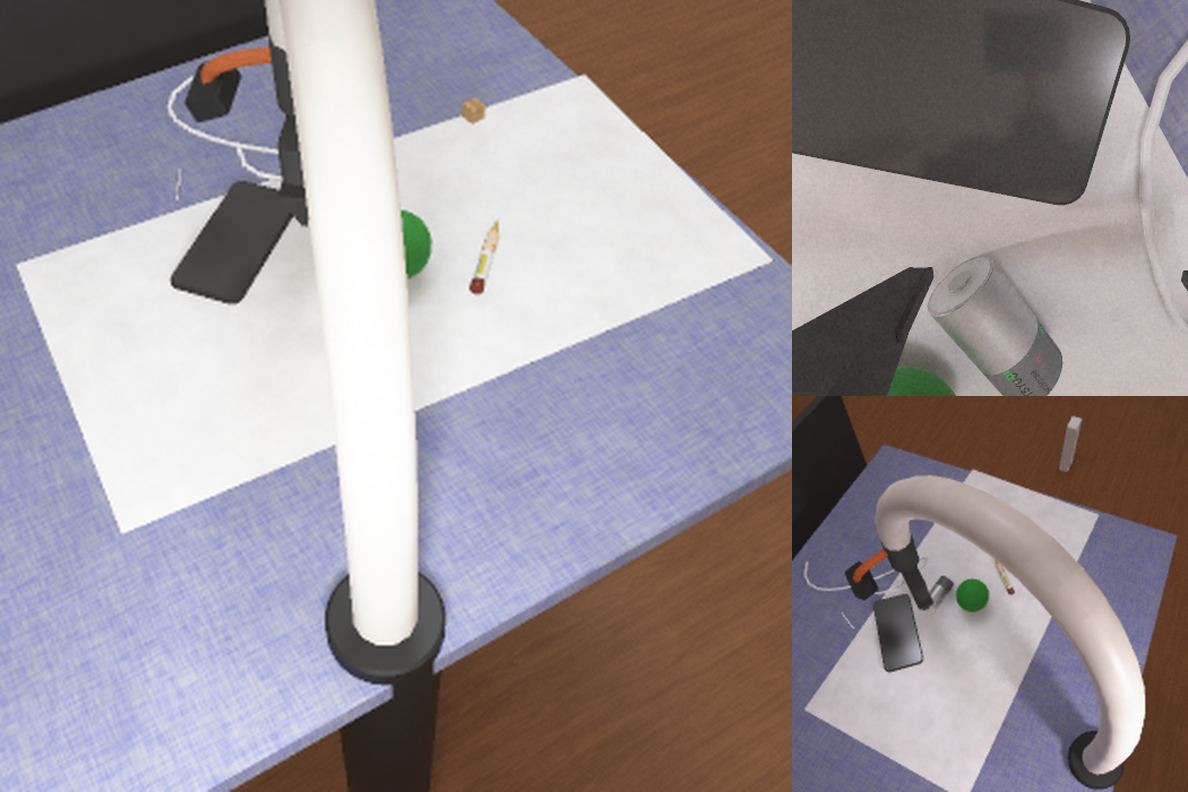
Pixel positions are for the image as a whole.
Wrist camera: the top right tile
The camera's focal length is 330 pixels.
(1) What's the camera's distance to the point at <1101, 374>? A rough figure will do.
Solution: 18 cm
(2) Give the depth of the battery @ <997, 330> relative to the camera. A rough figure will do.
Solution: 14 cm
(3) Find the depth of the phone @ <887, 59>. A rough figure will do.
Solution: 12 cm
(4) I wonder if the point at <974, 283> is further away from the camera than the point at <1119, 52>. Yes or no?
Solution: yes
